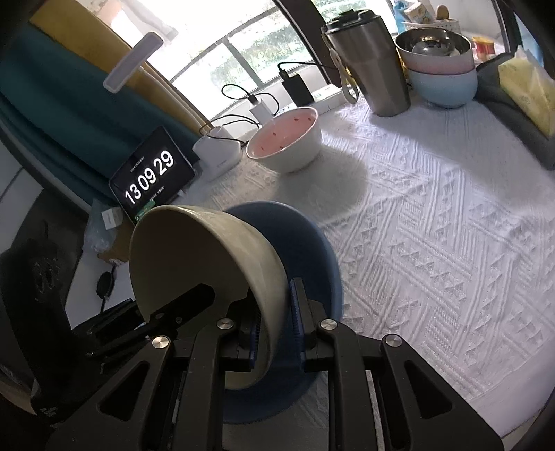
So how far away from us is point column 265, row 52 in this picture? Approximately 136.7 centimeters
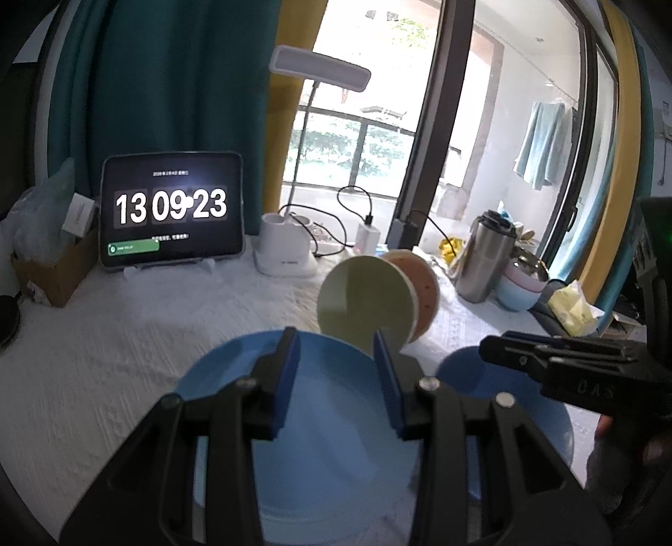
So how far away from us is point column 389, row 282 in this picture? Approximately 26.0 centimeters
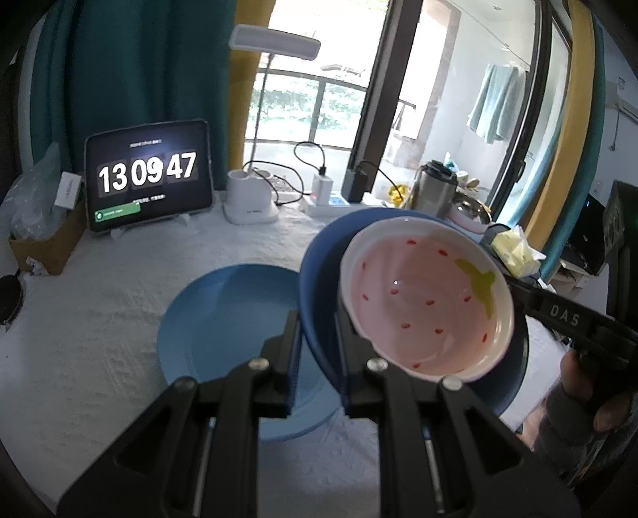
So how far away from us is point column 239, row 82 in this picture? Approximately 33.4 centimeters
